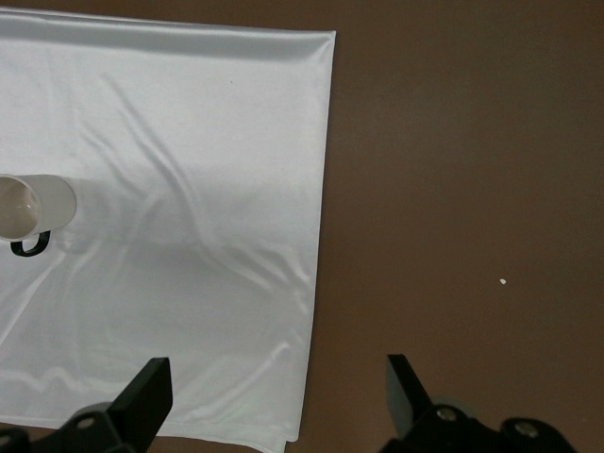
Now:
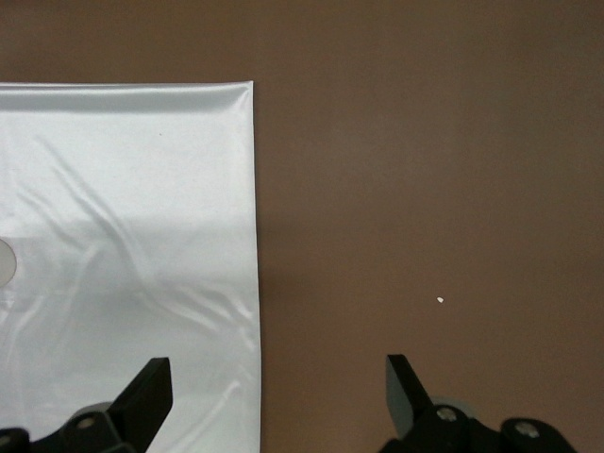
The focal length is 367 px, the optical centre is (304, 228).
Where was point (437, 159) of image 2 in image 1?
[522, 133]
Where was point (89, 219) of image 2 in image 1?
[150, 166]
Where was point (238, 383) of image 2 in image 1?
[287, 345]
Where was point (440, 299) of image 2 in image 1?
[503, 281]
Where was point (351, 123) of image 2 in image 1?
[435, 86]
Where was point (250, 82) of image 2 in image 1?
[333, 32]
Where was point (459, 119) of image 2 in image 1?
[553, 91]
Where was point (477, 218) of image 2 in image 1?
[555, 200]
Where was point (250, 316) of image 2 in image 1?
[307, 280]
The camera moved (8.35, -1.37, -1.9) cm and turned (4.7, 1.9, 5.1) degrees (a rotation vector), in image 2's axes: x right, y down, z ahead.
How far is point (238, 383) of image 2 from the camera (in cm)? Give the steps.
Same point in image 1: (287, 345)
Lens distortion: small
Corrected for the turn = (287, 345) rotated by (-4.7, -1.9, -5.1) degrees = (286, 381)
Shift in x = 286 - 238 = 48 px
Pixels from centre = 286 - 304 = -18 px
Depth = (focal length × move right - pixels from centre × move ahead) / shift = (367 × 8.35 - (-18) × (-1.9)) / 48 = (3064.45 - 34.2) / 48 = 3030.25 / 48 = 63.1 cm
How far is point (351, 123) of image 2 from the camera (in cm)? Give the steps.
Same point in image 1: (435, 86)
Lens distortion: small
Corrected for the turn = (435, 86) rotated by (-4.7, -1.9, -5.1) degrees = (407, 111)
Shift in x = 407 - 351 = 56 px
Pixels from centre = 407 - 304 = 103 px
Depth = (focal length × move right - pixels from centre × move ahead) / shift = (367 × 8.35 - 103 × (-1.9)) / 56 = (3064.45 - (-195.7)) / 56 = 3260.15 / 56 = 58.2 cm
